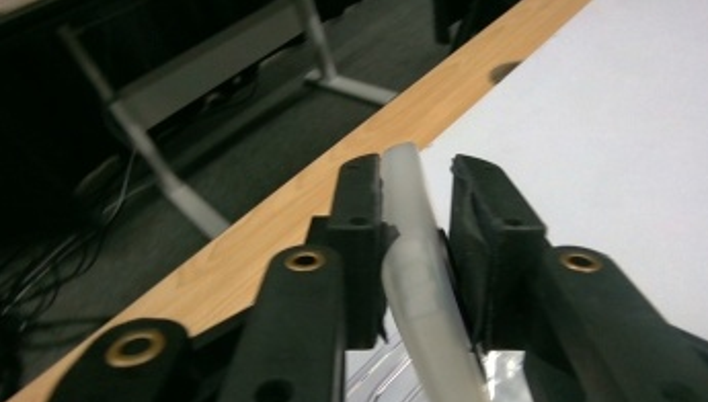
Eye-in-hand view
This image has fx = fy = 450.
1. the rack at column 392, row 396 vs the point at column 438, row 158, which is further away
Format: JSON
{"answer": "point at column 438, row 158"}
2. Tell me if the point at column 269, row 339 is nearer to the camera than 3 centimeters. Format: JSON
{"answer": false}
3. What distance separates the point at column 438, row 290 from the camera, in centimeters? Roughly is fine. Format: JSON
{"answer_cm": 9}
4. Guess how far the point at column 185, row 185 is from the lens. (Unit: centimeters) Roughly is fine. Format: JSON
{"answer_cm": 158}
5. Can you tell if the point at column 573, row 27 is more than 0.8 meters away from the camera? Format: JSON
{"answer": false}
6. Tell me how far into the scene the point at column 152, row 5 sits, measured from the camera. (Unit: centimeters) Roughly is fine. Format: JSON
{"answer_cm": 167}
